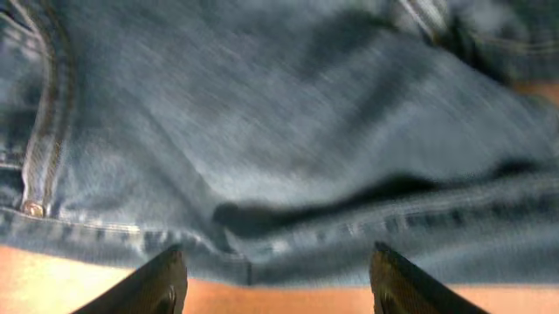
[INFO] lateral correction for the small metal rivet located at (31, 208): left
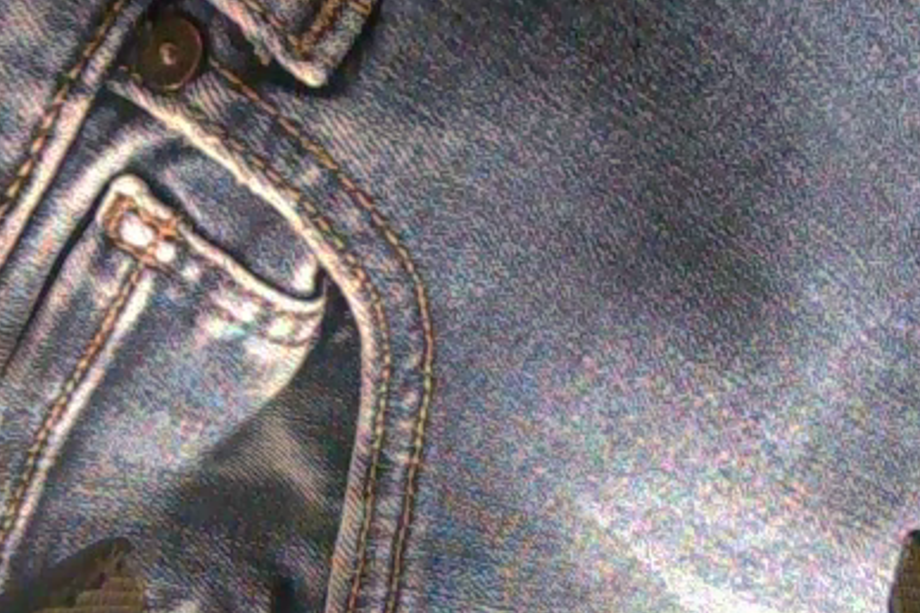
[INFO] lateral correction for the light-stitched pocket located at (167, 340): left
